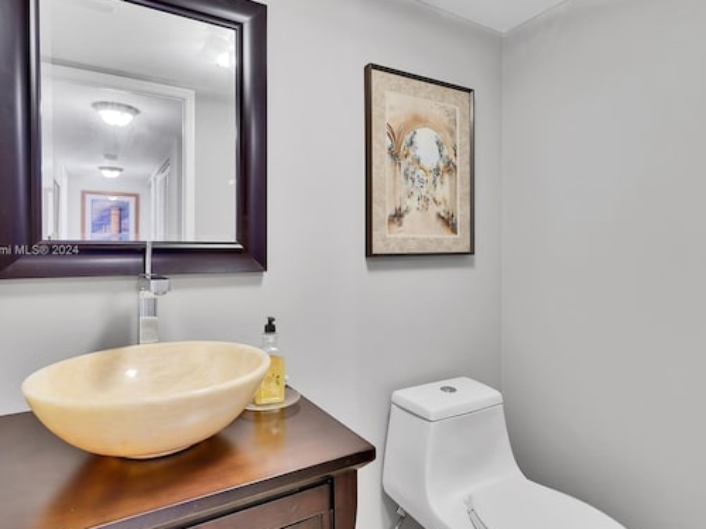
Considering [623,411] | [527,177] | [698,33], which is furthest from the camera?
[527,177]

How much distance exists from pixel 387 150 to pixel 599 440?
1261 millimetres

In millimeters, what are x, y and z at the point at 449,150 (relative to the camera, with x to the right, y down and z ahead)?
(377, -448, 1698)

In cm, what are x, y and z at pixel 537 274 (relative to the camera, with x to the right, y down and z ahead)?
(74, 4, 176)

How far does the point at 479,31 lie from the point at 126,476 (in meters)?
1.90

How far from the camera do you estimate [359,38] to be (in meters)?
1.47

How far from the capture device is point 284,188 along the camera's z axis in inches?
52.2

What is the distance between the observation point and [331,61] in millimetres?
1407

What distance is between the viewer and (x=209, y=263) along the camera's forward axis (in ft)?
3.94

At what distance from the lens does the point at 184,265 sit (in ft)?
3.83

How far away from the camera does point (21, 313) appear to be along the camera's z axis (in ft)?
3.29

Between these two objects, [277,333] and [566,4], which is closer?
[277,333]

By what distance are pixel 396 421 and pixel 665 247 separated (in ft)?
3.38

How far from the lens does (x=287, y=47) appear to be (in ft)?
4.32

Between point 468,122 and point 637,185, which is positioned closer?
point 637,185

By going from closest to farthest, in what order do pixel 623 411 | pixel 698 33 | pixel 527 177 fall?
pixel 698 33, pixel 623 411, pixel 527 177

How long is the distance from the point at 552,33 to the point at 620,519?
1750 mm

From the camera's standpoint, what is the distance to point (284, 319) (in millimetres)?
1341

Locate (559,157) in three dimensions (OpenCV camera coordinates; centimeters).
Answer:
(78, -41, 165)

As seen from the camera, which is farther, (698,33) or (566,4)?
(566,4)

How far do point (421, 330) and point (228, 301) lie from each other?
0.76 metres

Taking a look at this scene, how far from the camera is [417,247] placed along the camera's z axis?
1620mm

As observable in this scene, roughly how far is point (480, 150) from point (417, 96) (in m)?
0.39
